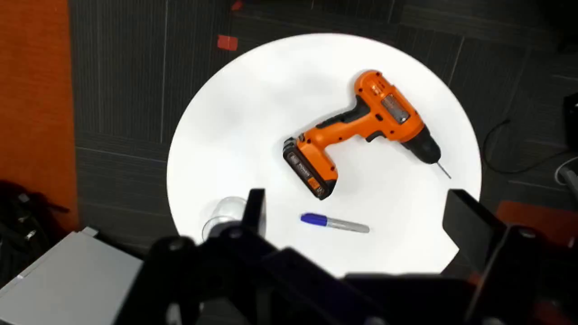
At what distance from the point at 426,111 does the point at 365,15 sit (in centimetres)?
73.8

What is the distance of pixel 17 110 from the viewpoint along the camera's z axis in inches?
51.07

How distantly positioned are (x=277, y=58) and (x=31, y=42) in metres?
1.18

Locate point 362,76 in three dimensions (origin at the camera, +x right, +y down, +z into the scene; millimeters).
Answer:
(111, -138, 518)

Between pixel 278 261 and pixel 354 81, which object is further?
pixel 354 81

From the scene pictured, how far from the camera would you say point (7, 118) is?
1308 millimetres

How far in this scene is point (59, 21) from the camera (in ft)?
3.90

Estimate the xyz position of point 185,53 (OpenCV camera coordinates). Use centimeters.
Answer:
(-39.0, -40.6, 122.0)

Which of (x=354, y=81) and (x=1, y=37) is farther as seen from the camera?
(x=1, y=37)

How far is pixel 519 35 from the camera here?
1.17 m

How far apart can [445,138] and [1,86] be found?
5.109 ft

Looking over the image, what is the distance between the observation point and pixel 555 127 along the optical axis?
1.27 m

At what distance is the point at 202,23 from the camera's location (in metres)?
1.19

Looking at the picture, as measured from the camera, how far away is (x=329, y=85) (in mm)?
556

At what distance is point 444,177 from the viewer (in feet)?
2.05

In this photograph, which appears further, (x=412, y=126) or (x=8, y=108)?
(x=8, y=108)

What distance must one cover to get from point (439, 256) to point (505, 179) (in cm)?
87.9
